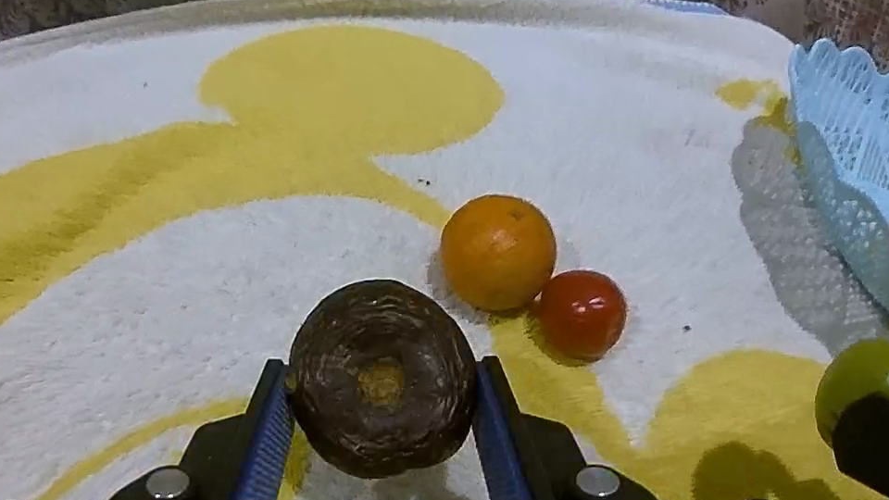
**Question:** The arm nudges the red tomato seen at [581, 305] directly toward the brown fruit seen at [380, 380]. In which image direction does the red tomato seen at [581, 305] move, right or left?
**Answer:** left

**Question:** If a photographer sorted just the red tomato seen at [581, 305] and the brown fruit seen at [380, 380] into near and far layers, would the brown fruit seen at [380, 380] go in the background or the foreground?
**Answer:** the foreground

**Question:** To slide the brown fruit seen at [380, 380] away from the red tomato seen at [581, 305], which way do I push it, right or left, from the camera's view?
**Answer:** left

